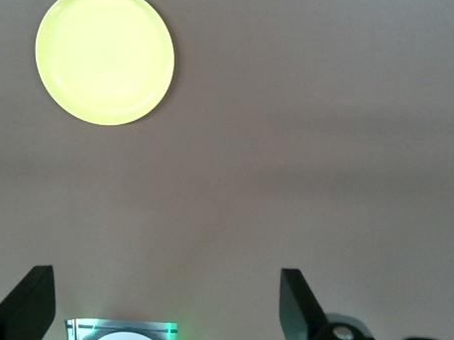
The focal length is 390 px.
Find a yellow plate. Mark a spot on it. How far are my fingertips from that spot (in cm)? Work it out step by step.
Where the fingertips would meet: at (171, 278), depth ≈ 16.4 cm
Yellow plate: at (105, 52), depth ≈ 52.4 cm
Forward = object depth - fingertip depth = 52.4 - 16.4 = 36.0 cm
Right of the fingertips ≈ -11.4 cm
Down from the fingertips ≈ -17.8 cm
Total distance = sqrt(forward^2 + right^2 + down^2) = sqrt(36.0^2 + (-11.4)^2 + (-17.8)^2) = 41.7 cm
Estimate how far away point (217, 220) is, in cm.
61.2
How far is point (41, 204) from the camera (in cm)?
60.3
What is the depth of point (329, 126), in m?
0.562
